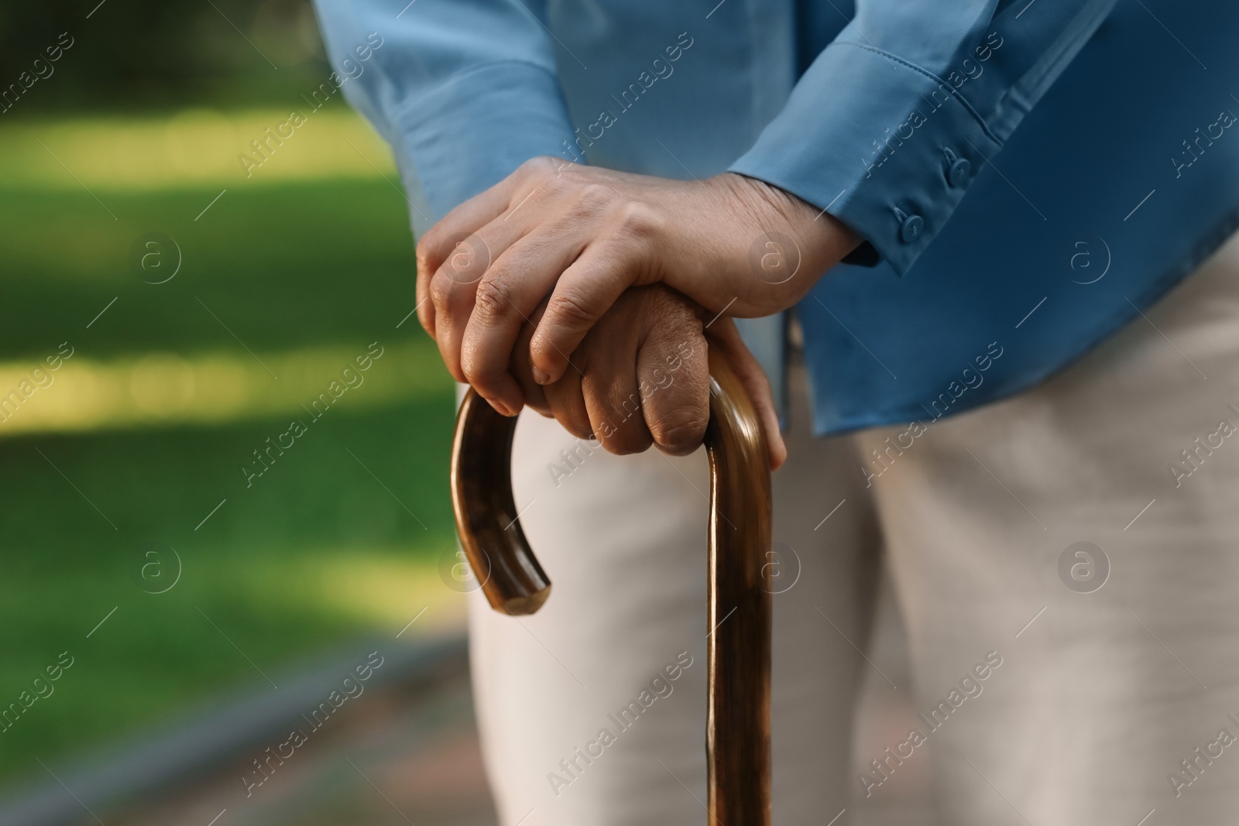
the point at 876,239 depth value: 0.603 meters
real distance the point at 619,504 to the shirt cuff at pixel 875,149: 0.222 meters
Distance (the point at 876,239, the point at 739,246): 0.055 meters
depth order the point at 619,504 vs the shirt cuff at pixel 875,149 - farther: The point at 619,504
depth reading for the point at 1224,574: 0.669 meters
